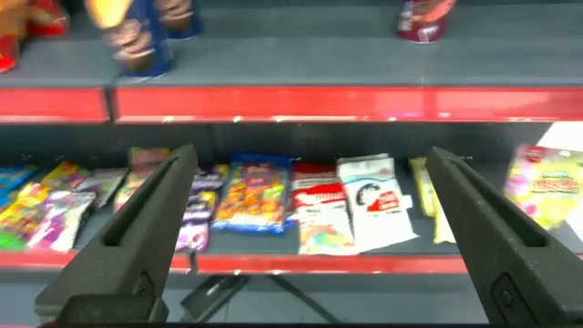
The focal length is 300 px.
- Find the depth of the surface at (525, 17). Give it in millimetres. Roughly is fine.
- Its depth is about 512 millimeters.
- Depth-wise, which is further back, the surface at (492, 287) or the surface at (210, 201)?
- The surface at (210, 201).
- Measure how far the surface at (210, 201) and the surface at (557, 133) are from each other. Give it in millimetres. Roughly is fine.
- Straight line: 904 millimeters.
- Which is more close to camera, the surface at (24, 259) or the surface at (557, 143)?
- It looks like the surface at (24, 259) is nearer.
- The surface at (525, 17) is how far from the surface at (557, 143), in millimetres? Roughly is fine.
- Roughly 464 millimeters in a straight line.
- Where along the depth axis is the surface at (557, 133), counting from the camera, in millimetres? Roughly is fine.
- It's 777 millimeters away.
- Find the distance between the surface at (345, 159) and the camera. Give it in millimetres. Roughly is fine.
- I'd estimate 803 millimeters.
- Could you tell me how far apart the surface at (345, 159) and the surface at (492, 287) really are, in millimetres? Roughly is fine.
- roughly 723 millimeters
